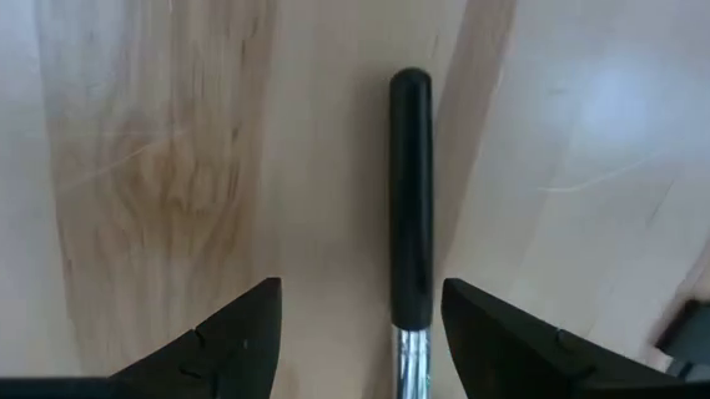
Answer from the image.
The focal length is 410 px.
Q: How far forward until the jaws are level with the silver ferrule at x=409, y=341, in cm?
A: about 1.0 cm
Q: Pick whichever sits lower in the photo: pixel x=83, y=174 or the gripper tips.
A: the gripper tips
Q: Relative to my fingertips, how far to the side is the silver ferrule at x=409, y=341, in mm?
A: right by 15 mm
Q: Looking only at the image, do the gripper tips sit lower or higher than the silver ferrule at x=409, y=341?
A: higher
